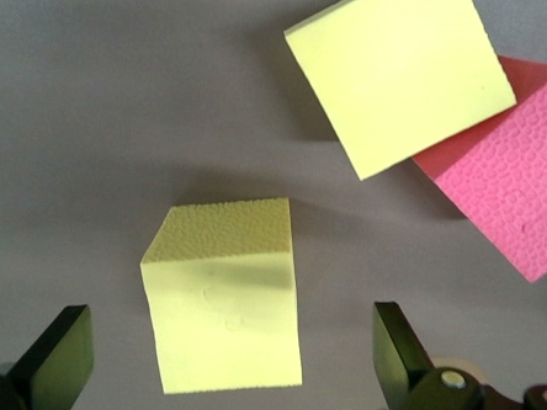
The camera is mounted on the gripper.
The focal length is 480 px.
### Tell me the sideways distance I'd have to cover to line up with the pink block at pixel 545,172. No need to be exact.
right by 0.11 m

